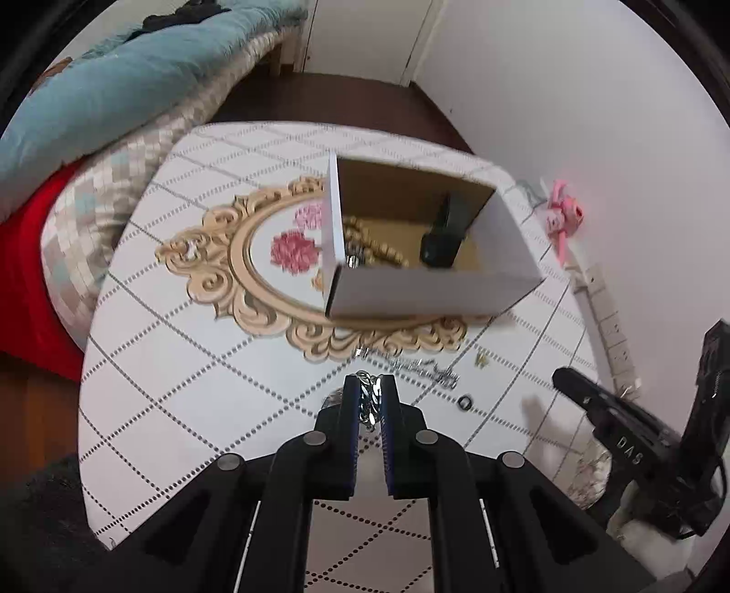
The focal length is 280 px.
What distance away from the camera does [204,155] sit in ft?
0.893

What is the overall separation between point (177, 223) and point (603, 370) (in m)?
1.043

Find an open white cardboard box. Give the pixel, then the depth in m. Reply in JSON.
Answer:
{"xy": [429, 292], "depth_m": 0.201}

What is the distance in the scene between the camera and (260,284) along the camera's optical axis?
0.709 feet

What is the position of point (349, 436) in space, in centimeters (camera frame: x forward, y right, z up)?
(7.3, -0.5, -3.6)

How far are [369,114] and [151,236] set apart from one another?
151.2 cm

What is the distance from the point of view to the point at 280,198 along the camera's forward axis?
264 mm

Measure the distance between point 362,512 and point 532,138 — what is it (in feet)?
4.057

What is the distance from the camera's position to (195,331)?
0.607 feet

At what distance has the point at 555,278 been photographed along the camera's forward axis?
323 mm

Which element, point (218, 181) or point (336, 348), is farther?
point (218, 181)

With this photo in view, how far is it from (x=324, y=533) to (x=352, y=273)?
0.177 metres

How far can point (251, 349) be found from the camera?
19.1 centimetres

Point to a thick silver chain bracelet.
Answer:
(368, 402)

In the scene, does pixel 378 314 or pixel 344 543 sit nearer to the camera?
pixel 344 543

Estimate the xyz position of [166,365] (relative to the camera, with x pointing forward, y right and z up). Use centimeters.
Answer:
(16.7, -15.0, -4.1)

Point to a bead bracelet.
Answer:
(379, 247)

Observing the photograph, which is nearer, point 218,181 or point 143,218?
point 143,218

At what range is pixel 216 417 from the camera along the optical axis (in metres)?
0.163

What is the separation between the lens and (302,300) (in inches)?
8.62

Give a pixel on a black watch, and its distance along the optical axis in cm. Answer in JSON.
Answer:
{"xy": [445, 233], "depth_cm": 23.2}
